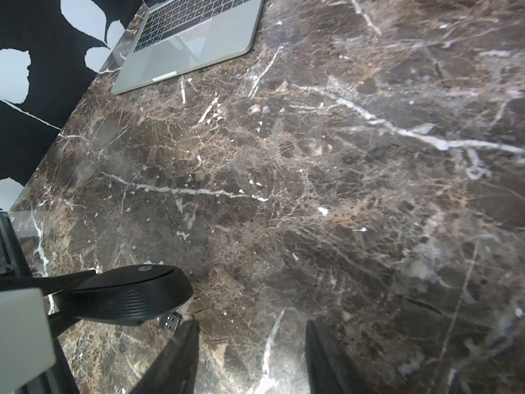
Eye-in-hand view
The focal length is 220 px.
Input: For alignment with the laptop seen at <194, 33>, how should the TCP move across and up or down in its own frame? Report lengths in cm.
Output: It's 9.5 cm left and 15.9 cm up.
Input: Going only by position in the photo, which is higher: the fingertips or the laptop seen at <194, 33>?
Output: In the photo, the laptop seen at <194, 33> appears higher than the fingertips.
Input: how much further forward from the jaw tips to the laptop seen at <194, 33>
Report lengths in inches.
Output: 15.0 in or so.
